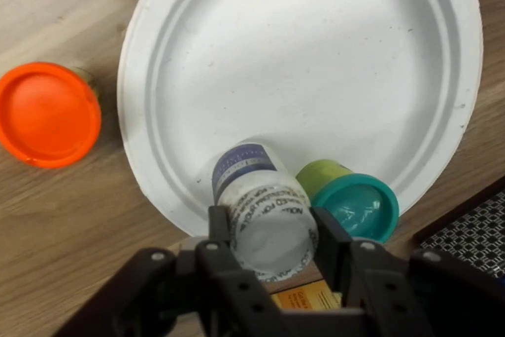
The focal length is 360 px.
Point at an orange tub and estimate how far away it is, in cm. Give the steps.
Position in the image: (44, 114)
Edges: (8, 151), (81, 78)
Size in the image = √((81 - 8)² + (151 - 78)²) = 103 px
Real size ≈ 5.2 cm
Distance = focal length · real size / size in the image = 360 · 5.2 / 103 = 18.2 cm
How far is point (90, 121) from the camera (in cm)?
17.6
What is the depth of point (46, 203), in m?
0.249
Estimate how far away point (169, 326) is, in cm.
12.0
